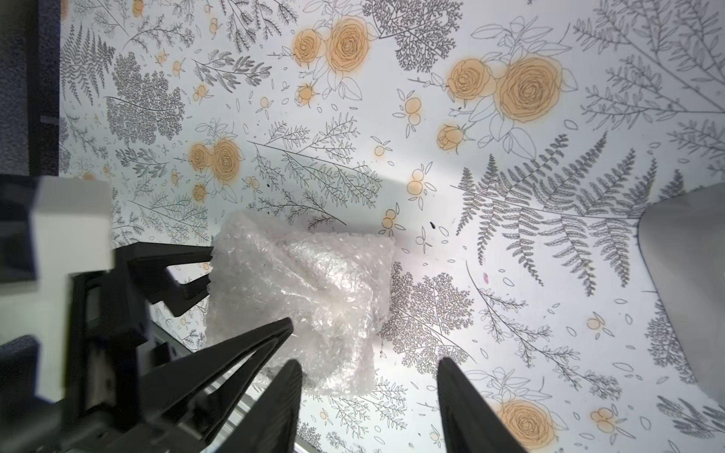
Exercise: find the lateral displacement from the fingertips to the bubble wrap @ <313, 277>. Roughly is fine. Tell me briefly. Should be 40 mm to the left.
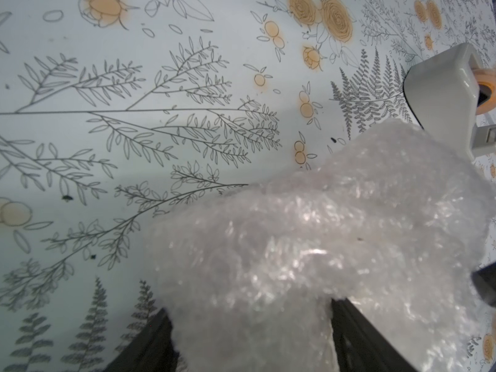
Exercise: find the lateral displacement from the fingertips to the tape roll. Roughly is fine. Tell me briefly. Should be 224 mm to the right.
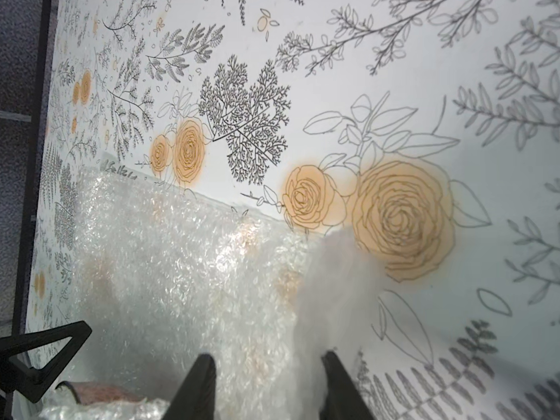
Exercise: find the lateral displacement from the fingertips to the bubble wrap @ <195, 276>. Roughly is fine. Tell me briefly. Should be 42 mm to the left.
